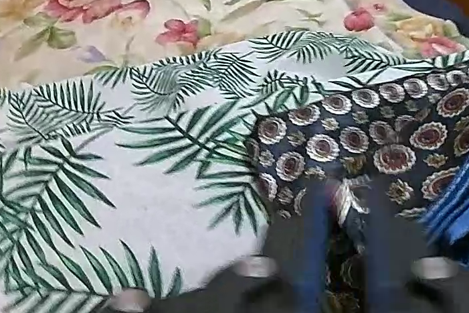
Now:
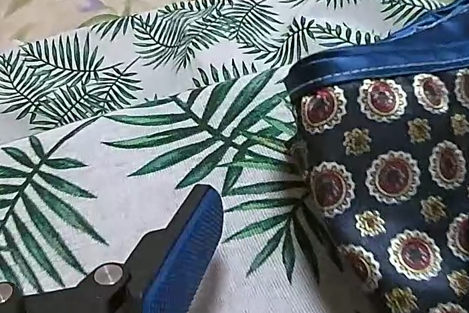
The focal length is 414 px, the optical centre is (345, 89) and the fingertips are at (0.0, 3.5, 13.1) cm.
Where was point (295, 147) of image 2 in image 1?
[248, 149]
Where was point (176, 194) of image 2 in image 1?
[165, 177]
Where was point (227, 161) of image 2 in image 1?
[200, 157]
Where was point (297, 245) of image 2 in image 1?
[244, 211]
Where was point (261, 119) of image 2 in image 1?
[226, 132]
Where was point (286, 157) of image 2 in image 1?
[242, 156]
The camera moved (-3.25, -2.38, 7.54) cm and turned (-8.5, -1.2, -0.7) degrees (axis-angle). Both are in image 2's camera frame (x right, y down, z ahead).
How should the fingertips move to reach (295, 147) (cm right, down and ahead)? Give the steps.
Match in image 1: (248, 149)
Lens distortion: small
Corrected for the turn = (248, 149) rotated by (8.5, 1.2, 0.7) degrees = (258, 86)
Parallax in y = 86 − 147 = -61 px
Pixels from centre = 86 − 89 = -3 px
Depth = (focal length × move down − pixels from centre × move ahead) ÷ parallax = (414 × (-2.38) − (-3) × 7.54) ÷ (-61) = (-985.32 − (-22.62)) ÷ (-61) = -962.7 ÷ (-61) = 15.8 cm
Right of the camera = (x − centre x) × depth ÷ focal length = (295 − 345) × 15.8 ÷ 414 = -1.9 cm
Down from the camera = (y − centre y) × depth ÷ focal length = (147 − 89) × 15.8 ÷ 414 = 2.2 cm
Offset = (right, down, depth) − fingertips = (-1.9, 2.2, 15.8) − (0.0, 3.5, 13.1) = (-1.9, -1.3, 2.7) cm
Would closing now pinch that exact spot? no
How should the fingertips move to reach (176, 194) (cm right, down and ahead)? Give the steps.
Match in image 1: (165, 177)
Lens distortion: large, but it has little effect on this depth
Corrected for the turn = (165, 177) rotated by (8.5, 1.2, 0.7) degrees = (178, 112)
Parallax in y = 112 − 194 = -82 px
Pixels from centre = 112 − 89 = 23 px
Depth = (focal length × move down − pixels from centre × move ahead) ÷ parallax = (414 × (-2.38) − 23 × 7.54) ÷ (-82) = (-985.32 − 173.42) ÷ (-82) = -1158.74 ÷ (-82) = 14.1 cm
Right of the camera ≈ -6.3 cm
Down from the camera ≈ 3.9 cm
Offset = (right, down, depth) − fingertips = (-6.3, 3.9, 14.1) − (0.0, 3.5, 13.1) = (-6.3, 0.4, 1.0) cm
Would closing now pinch that exact spot? no
